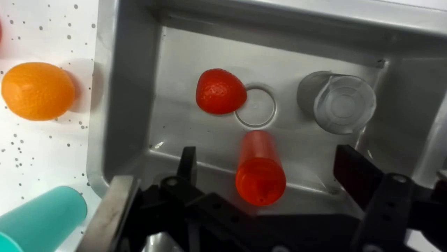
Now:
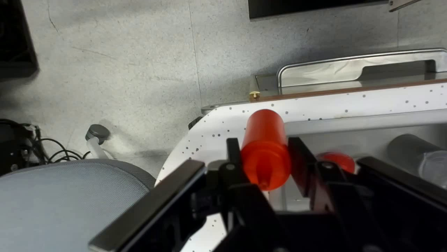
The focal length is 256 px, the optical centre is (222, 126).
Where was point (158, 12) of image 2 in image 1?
out of view
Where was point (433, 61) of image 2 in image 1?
out of view
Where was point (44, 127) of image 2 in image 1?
out of view
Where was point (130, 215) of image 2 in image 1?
on the gripper
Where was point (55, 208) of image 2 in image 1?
out of view
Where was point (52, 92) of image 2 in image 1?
out of view
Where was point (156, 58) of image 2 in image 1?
out of view
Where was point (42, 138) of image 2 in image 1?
out of view
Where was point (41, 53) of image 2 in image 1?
out of view
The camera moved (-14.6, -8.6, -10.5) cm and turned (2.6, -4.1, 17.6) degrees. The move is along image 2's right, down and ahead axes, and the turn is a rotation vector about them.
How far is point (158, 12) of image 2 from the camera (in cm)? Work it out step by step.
Match in image 1: out of view, so can't triangulate
Depth: about 82.3 cm
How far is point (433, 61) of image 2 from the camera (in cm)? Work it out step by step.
Match in image 1: out of view, so can't triangulate
Depth: about 36.0 cm
